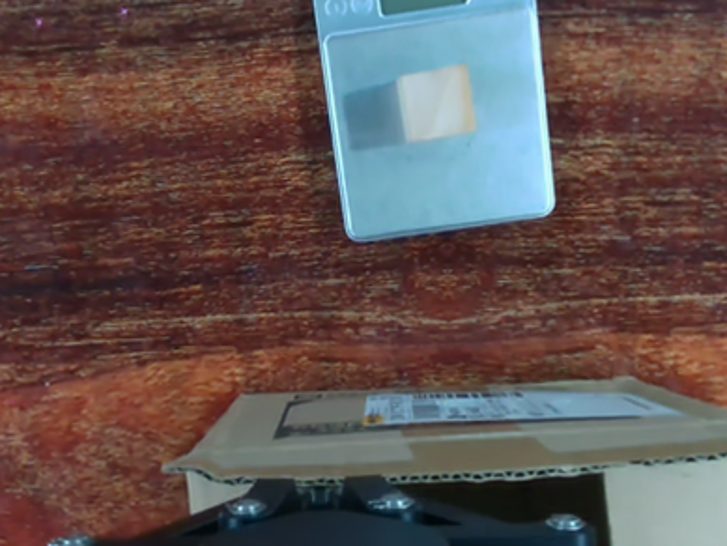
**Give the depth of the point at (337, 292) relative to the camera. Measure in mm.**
446 millimeters

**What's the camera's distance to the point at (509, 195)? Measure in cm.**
42.5 centimeters

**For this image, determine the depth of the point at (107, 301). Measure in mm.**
445 millimeters

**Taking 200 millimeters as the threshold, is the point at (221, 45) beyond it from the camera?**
yes

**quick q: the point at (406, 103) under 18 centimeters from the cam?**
no

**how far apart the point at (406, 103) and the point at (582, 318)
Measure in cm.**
15.3 centimeters

